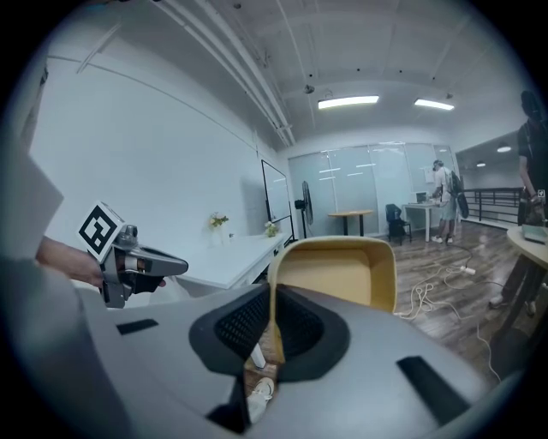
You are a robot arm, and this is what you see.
**Question:** Please estimate how far point (241, 197) lies from point (185, 142). (in cm) Format: JSON
**Answer:** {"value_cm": 94}

**Question:** For this photo, is point (204, 186) or point (241, 197) closer to the camera? Format: JSON
**Answer:** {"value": "point (204, 186)"}

**Question:** Which is the more faraway one, point (333, 172) or point (185, 142)? Format: JSON
**Answer:** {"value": "point (333, 172)"}

**Question:** Relative to the camera, is point (336, 130) nearer than point (282, 199)? Format: JSON
**Answer:** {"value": false}

**Question:** Find the depth of point (374, 140). (in cm) Format: JSON
**Answer:** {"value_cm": 264}

**Question:** Give me the direct distance from point (336, 130) to point (204, 186). (in cm) Format: JSON
**Answer:** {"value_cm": 366}

